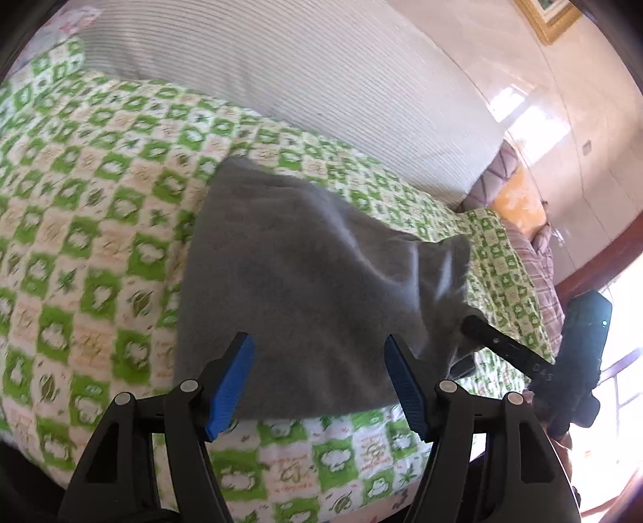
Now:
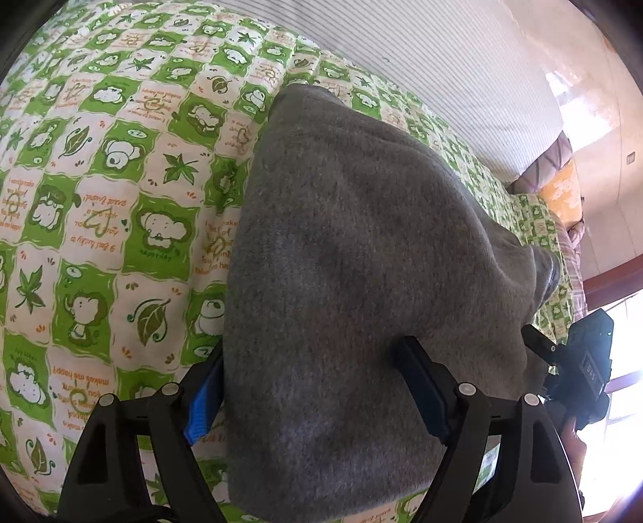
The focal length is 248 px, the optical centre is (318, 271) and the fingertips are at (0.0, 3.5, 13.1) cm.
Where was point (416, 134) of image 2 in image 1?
[333, 176]
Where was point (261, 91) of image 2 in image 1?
[212, 162]
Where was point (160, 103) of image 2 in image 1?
[146, 175]
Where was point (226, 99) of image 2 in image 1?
[187, 171]
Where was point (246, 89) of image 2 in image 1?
[202, 161]
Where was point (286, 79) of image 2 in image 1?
[231, 149]
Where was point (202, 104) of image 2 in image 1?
[172, 175]
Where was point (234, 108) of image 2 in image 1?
[193, 176]
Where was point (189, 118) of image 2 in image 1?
[164, 185]
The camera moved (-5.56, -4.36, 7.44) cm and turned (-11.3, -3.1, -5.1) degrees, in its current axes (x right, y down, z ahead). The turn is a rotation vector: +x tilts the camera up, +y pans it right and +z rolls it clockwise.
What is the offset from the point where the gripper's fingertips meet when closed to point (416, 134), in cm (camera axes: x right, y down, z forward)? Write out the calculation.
In image 1: (333, 176)
Lens distortion: too large to triangulate
Depth ~ 23.9 cm
Right of the camera ~ 11.2 cm
Down from the camera ~ -15.8 cm
From the fingertips = (right, down, depth) - fingertips = (11.2, -15.8, 23.9) - (0.0, 3.5, 13.1) = (11.2, -19.3, 10.8) cm
Between the fingers? no
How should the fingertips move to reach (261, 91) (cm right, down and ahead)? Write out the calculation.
In image 1: (212, 162)
Lens distortion: too large to triangulate
Depth ~ 16.7 cm
Right of the camera ~ -4.9 cm
Down from the camera ~ -15.3 cm
From the fingertips = (right, down, depth) - fingertips = (-4.9, -15.3, 16.7) - (0.0, 3.5, 13.1) = (-4.9, -18.8, 3.6) cm
Between the fingers? no
